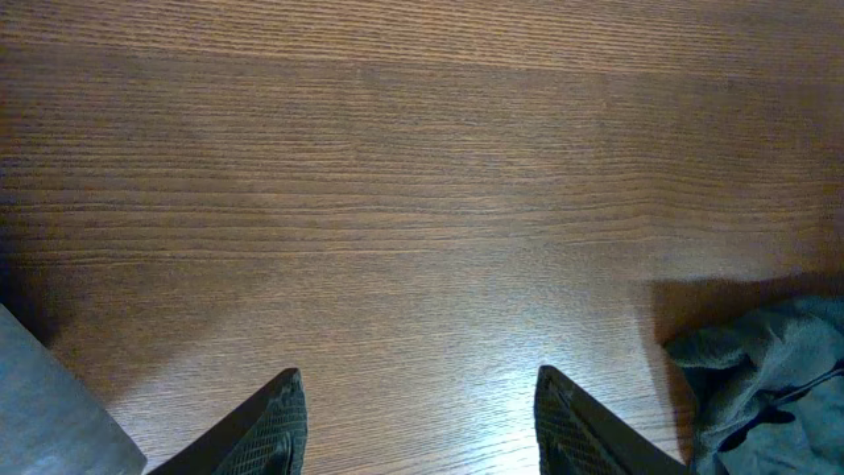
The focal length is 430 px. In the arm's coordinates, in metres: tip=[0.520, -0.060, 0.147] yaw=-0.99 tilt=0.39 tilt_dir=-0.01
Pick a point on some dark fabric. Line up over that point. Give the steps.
Dark fabric: at (760, 363)
Going straight down, the gripper lands at: (360, 261)
Offset right in the image ≈ 0.264 m
Offset up in the image ≈ -0.074 m
Image right, in the arm's axes = (cos(yaw), sin(yaw)) = (cos(-0.99), sin(-0.99)) = (0.549, -0.836)
Image up, in the arm's axes = (-sin(yaw), cos(yaw)) = (0.836, 0.549)
Move = offset right × image right + offset up × image up = 0.264 × (0.549, -0.836) + (-0.074) × (0.836, 0.549) = (0.083, -0.261) m
New position = tip + move = (0.520, -0.060) + (0.083, -0.261) = (0.603, -0.321) m
Length of the move = √(0.083² + (-0.261)²) = 0.274 m
Lined up already (within 0.02 m)? 0.274 ≥ 0.02, so no
